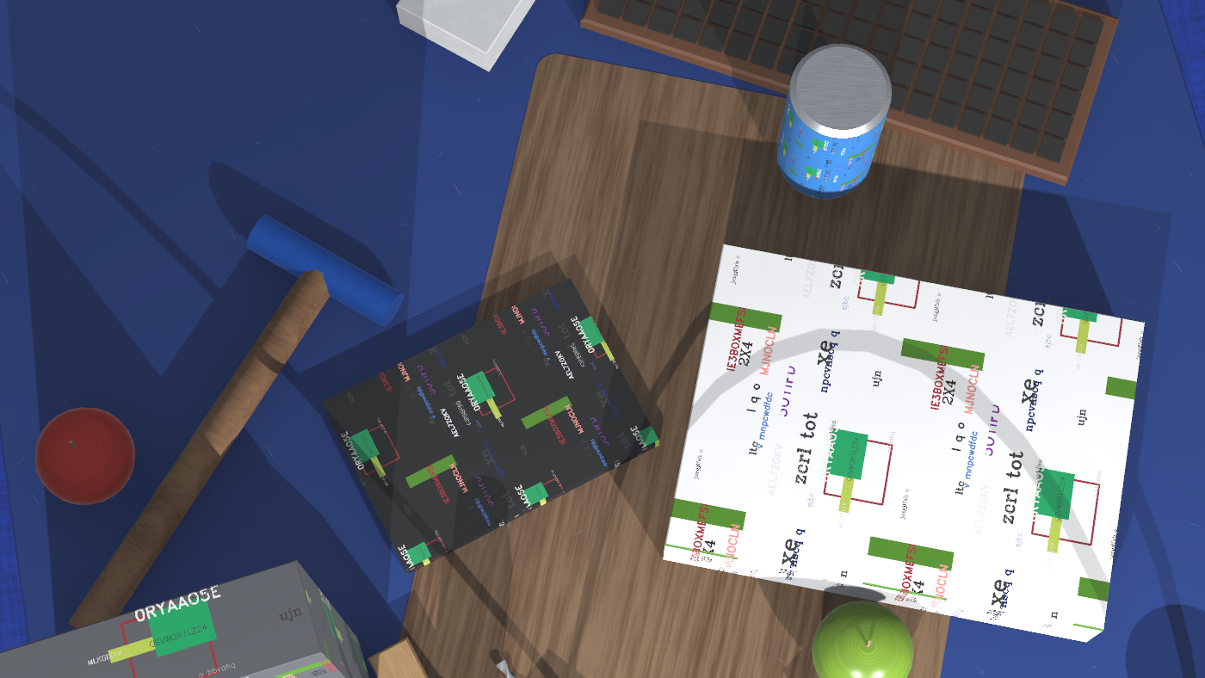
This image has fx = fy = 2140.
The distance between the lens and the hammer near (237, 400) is 1.42 meters.
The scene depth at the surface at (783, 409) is 1.39 meters.
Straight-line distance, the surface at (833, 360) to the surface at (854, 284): 0.05 meters.
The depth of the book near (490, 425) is 1.43 meters.
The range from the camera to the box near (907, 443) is 1.38 meters.
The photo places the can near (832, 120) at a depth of 1.37 meters.
